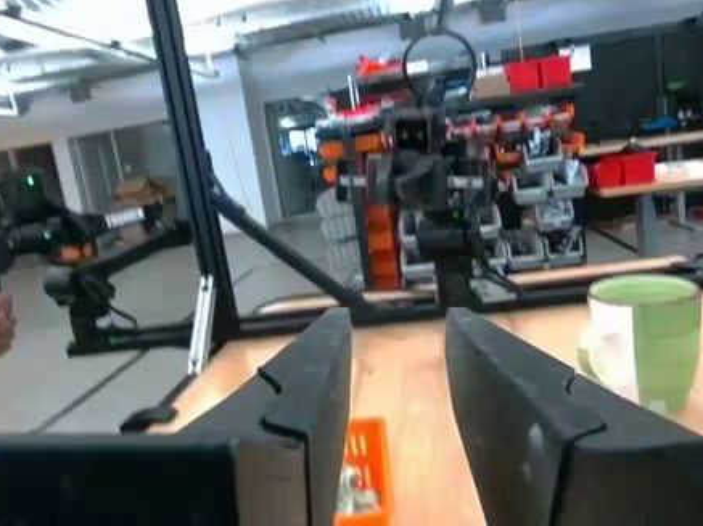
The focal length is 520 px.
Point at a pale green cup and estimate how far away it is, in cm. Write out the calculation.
Location: (641, 335)
Endpoints: (586, 329), (698, 351)
Apparent size = √((698 − 586)² + (351 − 329)²) = 114 px
Real size ≈ 9.0 cm
Depth = focal length × real size / apparent size = 520 × 9.0 / 114 = 41.1 cm
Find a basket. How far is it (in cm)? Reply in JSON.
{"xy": [365, 456], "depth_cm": 40.4}
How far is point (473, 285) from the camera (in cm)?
78.5
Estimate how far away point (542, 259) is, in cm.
220.7
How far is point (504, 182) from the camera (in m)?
2.193
